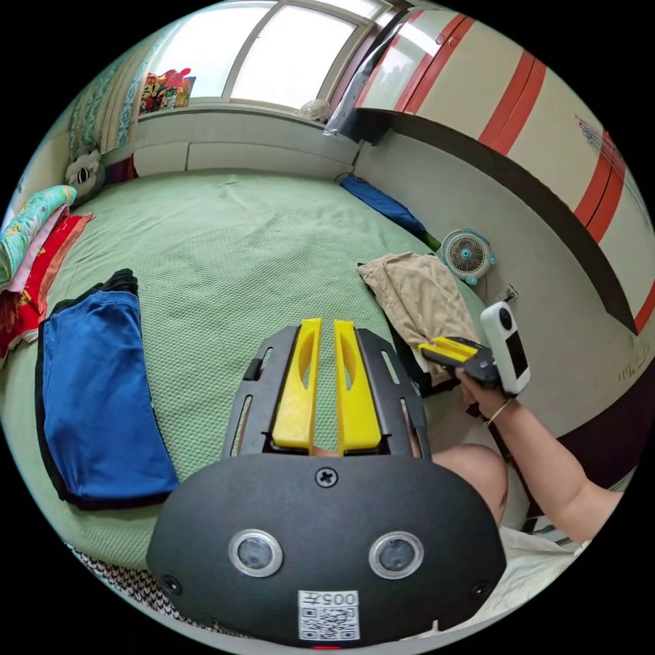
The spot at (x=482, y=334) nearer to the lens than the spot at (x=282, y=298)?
no
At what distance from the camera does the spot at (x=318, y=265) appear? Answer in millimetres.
The spot at (x=318, y=265) sits about 501 mm away.
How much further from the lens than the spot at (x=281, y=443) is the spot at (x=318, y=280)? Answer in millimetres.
About 402 mm.
